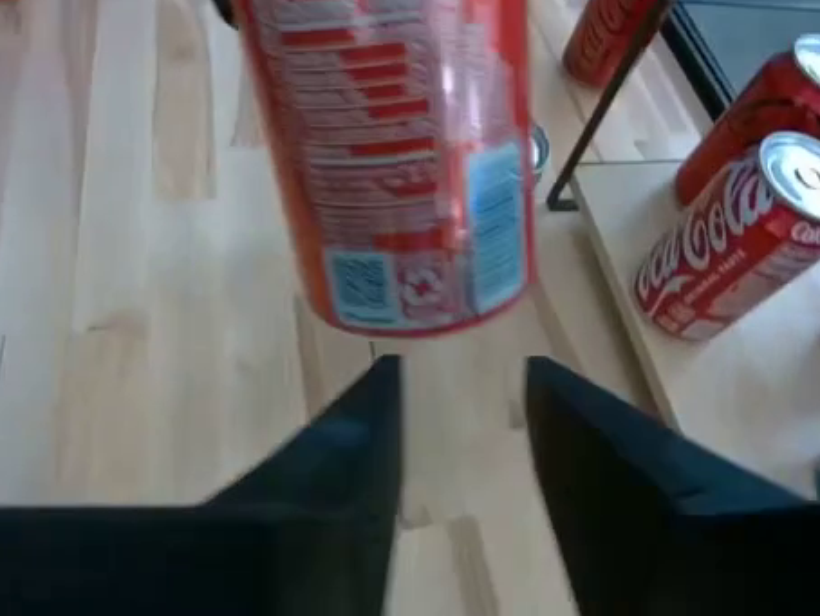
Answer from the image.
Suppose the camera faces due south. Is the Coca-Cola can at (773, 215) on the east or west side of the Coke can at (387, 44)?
west
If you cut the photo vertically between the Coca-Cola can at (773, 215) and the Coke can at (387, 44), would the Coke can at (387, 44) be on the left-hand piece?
yes
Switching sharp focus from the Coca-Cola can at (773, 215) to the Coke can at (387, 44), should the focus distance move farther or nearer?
nearer
